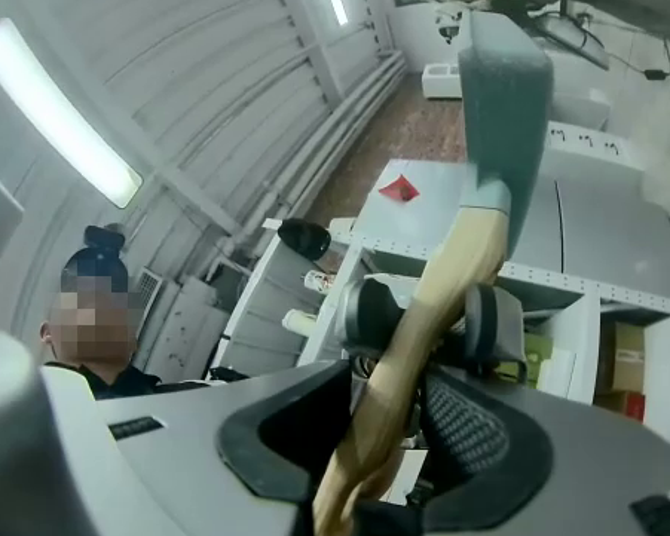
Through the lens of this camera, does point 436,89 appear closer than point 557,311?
No

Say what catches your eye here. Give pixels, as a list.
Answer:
- pan (507, 101)
- handle (421, 309)

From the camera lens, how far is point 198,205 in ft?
4.935

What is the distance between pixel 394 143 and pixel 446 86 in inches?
43.25

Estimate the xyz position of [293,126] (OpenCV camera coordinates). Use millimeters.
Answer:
(-506, -1498, 2187)

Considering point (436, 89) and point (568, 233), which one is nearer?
point (568, 233)

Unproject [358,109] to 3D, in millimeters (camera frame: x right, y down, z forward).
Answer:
(207, -1914, 2320)

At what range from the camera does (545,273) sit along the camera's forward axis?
0.515 m

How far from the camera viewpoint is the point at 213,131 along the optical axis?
5.262 feet

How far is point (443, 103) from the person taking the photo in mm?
2173

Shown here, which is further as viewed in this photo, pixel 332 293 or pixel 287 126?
pixel 287 126

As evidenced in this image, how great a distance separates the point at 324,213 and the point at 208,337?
139.5cm

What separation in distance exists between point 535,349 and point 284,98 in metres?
2.831

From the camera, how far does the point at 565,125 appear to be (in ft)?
2.532

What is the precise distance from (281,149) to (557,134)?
7.803 ft

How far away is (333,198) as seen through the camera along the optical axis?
2074 mm

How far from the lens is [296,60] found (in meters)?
1.902

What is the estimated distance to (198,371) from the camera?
158.7 centimetres
